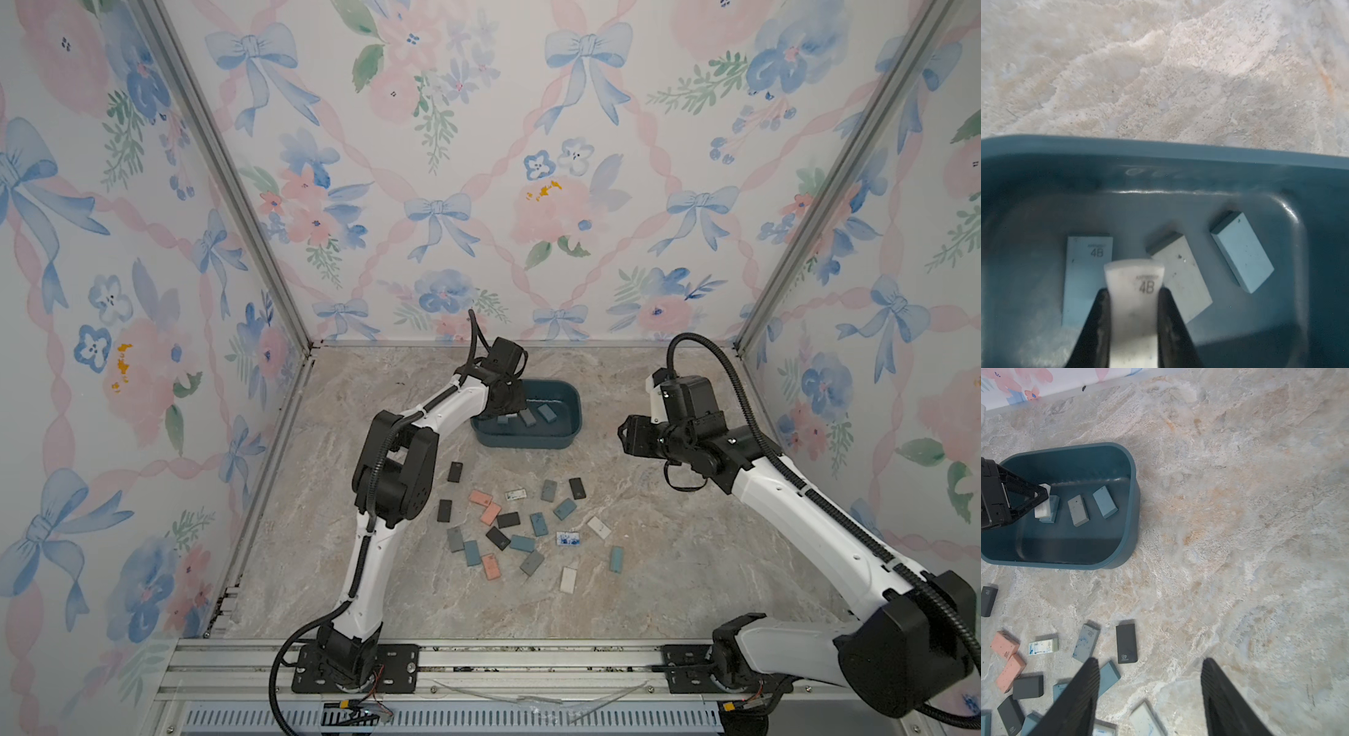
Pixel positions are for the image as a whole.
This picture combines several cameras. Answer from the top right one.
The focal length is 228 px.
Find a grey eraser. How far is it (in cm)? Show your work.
Position in the image: (1185, 281)
Edge pixels: (1166, 242), (1198, 314)
Size in the image = sqrt((1198 - 1166)**2 + (314 - 242)**2) = 79 px
Physical size ~ 4.6 cm
Depth = focal length * physical size / size in the image = 228 * 4.6 / 79 = 13.3 cm
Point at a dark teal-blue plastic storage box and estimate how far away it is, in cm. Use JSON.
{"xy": [1131, 148], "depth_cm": 7.7}
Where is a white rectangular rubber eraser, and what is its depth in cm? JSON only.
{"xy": [1132, 275], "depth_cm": 9.0}
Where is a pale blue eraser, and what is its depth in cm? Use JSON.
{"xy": [1086, 271], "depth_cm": 12.2}
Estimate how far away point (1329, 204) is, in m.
0.149
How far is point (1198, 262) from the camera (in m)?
0.151
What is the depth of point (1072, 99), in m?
0.138
